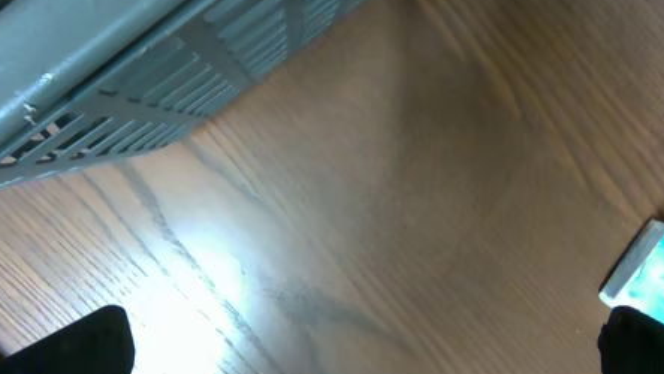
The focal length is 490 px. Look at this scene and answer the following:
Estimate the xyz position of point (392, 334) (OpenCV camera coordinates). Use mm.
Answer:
(45, 109, 362)

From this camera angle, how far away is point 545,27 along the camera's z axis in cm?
35.7

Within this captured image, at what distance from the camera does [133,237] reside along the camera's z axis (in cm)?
35.6

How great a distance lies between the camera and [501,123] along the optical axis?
0.359 m

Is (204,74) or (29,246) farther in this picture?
(29,246)

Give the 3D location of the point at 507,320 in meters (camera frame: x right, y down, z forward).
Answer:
(0.133, 0.101, 0.363)

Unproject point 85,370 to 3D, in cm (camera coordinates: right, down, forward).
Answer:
(-4.3, 3.2, 8.9)

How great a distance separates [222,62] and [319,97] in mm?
157

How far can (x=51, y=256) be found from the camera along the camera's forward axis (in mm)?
356

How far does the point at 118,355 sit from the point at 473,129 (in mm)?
308

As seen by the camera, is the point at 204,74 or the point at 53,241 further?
the point at 53,241

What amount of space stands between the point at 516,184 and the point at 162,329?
0.921ft

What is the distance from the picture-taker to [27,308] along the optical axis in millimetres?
357

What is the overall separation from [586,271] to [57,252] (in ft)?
1.279

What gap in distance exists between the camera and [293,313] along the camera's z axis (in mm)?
360

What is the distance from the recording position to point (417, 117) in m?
0.357

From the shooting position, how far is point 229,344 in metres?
0.360

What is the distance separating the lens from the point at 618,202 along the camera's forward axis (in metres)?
0.362

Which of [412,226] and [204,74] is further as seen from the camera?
[412,226]

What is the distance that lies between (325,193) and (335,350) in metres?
0.115

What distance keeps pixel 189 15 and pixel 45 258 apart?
0.329 meters
